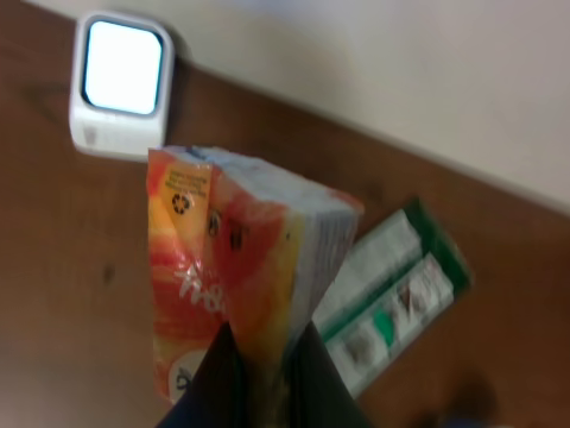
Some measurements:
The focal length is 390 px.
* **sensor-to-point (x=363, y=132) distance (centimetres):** 54.8
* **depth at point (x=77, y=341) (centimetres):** 36.6
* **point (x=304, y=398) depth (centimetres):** 6.2
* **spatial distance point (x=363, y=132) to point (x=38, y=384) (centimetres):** 48.2
